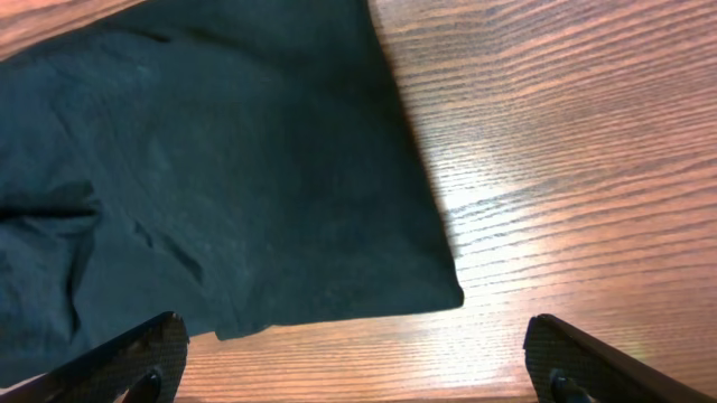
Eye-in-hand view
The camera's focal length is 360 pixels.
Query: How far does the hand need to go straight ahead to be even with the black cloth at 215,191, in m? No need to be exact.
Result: 0.13 m
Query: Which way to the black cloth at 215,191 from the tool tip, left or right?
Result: left
